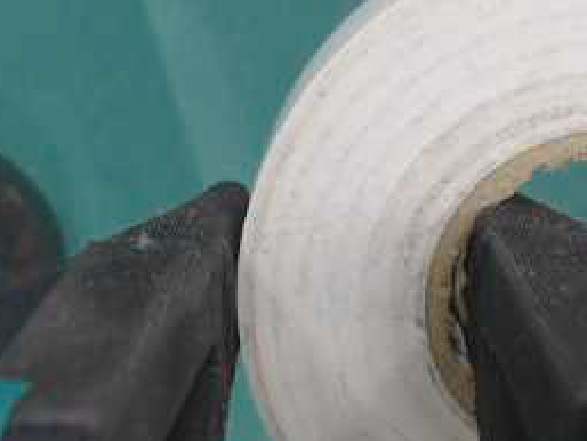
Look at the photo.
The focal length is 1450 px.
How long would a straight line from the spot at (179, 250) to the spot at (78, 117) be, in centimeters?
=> 22.7 centimeters
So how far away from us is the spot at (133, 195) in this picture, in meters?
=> 0.359 meters
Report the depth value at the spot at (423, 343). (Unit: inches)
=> 5.7 inches
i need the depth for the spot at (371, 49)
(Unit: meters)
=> 0.138 meters
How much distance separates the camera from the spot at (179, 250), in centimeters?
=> 13.5 centimeters
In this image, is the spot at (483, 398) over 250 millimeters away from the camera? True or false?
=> false
